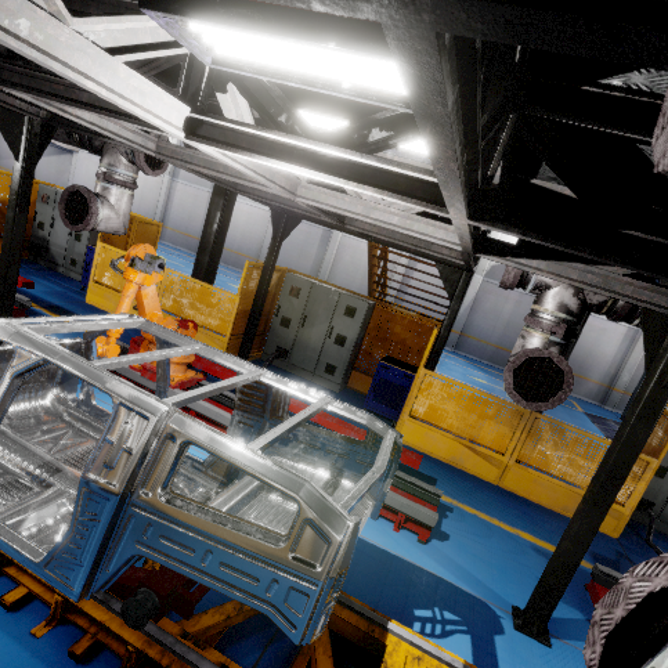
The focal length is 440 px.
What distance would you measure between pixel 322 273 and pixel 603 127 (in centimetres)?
2347

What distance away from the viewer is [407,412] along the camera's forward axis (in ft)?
27.4

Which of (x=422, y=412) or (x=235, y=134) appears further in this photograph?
(x=422, y=412)

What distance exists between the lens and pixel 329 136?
2.82 m

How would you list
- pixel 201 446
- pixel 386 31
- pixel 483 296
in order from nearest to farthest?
pixel 386 31 < pixel 201 446 < pixel 483 296

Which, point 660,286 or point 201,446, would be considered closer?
point 201,446

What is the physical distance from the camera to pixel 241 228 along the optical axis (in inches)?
1074

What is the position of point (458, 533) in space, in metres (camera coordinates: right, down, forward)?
(1.67, 2.71, 5.89)

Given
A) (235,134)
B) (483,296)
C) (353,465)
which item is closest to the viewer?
(235,134)

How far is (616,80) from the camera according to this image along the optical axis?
90.5 inches

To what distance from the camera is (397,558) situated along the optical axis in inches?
194

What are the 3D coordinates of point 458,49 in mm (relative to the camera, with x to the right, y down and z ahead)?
(297, -680, 1116)

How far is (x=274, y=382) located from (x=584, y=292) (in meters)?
3.08

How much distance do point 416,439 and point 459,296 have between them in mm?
2782

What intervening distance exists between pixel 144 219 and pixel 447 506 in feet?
32.5

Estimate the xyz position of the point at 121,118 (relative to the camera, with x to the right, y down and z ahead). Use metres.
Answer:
(-1.56, -1.56, 3.27)

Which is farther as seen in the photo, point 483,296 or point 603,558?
point 483,296

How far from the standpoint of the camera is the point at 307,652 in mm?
3285

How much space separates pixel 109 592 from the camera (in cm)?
305

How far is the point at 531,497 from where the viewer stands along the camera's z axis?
7.80 meters

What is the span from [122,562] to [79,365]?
1214 millimetres

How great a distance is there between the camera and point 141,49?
2602mm

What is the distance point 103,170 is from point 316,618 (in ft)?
19.6
